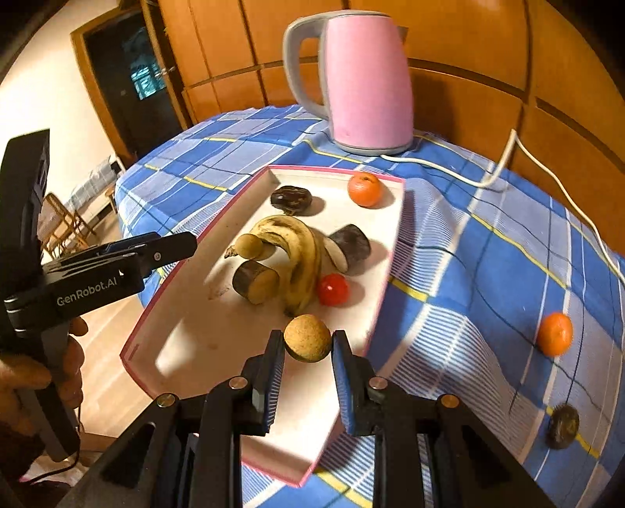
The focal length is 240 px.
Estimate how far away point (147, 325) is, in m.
0.19
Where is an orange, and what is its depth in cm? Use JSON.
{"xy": [365, 186], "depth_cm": 23.9}
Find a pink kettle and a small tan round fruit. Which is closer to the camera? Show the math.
Pink kettle: pixel (378, 76), depth ≈ 23.6 cm
Small tan round fruit: pixel (307, 335), depth ≈ 11.0 cm
Depths: 11.0 < 23.6
Closer: small tan round fruit
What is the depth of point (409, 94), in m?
0.26
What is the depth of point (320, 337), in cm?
11.0
